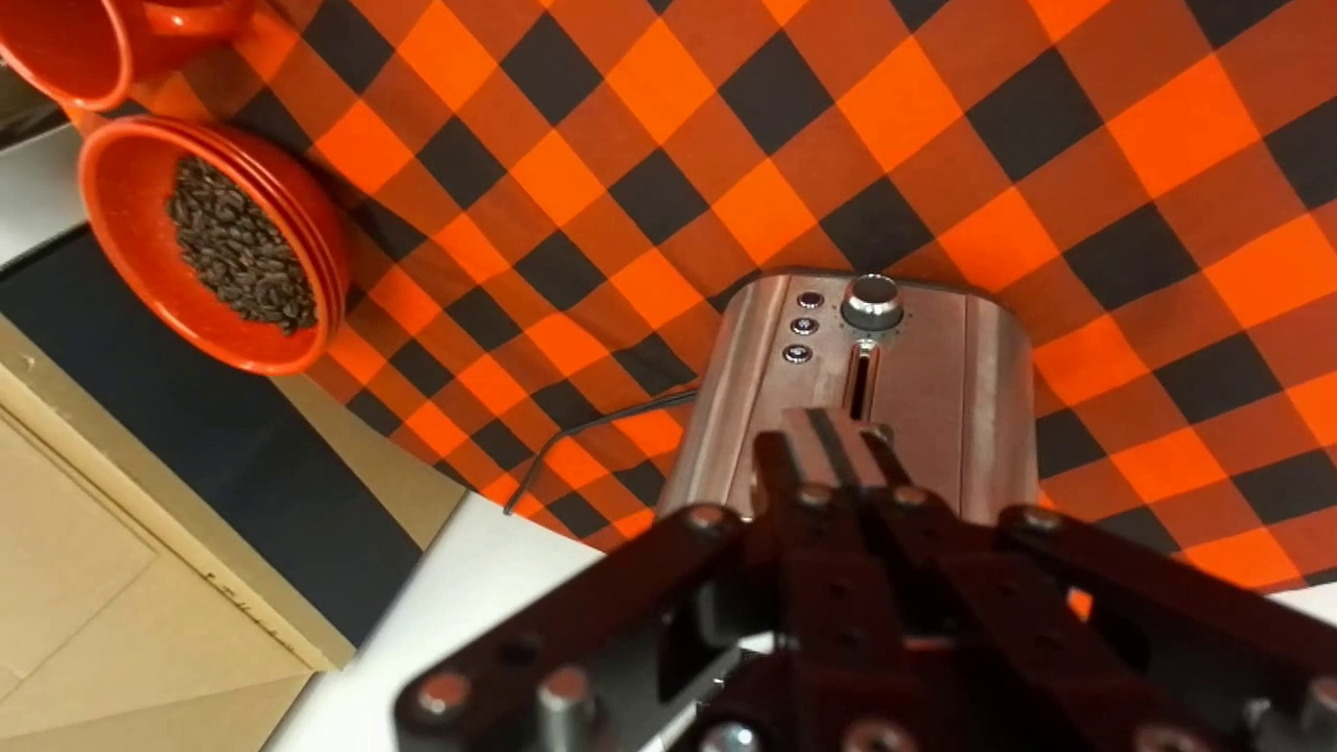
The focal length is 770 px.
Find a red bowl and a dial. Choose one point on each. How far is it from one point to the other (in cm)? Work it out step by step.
Red bowl: at (147, 240), depth ~ 48.6 cm
Dial: at (872, 300), depth ~ 34.3 cm
Gap across the image ~ 42.5 cm
Depth gap = 48.6 - 34.3 = 14.3 cm
Straight-line distance = sqrt(gap across the image**2 + depth gap**2) = sqrt(42.5**2 + 14.3**2) = 44.8 cm
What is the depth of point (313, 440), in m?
0.942
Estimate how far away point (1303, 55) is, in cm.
28.2
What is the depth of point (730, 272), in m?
0.417
